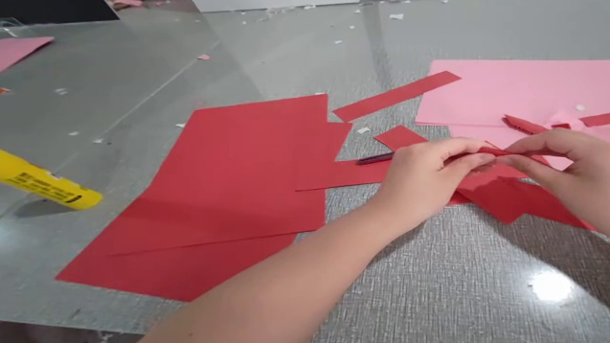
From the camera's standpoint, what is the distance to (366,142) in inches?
14.70

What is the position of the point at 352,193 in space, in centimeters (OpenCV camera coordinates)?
(5.1, 3.1, 32.2)

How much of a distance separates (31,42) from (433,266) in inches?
46.22

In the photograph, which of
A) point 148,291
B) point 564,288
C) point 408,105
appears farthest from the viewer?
point 408,105

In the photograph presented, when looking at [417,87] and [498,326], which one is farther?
[417,87]

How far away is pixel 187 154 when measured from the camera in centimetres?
45.2

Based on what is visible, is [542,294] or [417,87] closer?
[542,294]

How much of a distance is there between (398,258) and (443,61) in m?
0.437

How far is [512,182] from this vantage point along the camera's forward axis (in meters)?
0.258

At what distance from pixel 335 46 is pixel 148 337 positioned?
619mm

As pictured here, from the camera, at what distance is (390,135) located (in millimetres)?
368

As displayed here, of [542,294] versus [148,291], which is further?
[148,291]

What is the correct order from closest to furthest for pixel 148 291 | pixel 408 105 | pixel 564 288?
1. pixel 564 288
2. pixel 148 291
3. pixel 408 105

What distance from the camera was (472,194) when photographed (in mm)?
267

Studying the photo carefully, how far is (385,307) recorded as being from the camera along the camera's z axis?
23.0cm

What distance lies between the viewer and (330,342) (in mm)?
228

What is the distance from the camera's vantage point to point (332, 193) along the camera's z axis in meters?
0.329

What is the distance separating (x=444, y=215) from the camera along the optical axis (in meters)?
0.266

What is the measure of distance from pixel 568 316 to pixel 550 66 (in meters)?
0.447

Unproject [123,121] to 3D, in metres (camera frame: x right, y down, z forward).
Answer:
(-0.263, -0.104, 0.570)

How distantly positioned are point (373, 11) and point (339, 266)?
2.570 feet

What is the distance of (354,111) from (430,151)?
0.244 m

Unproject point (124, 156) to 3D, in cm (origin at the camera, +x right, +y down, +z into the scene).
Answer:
(-22.6, -2.8, 49.2)
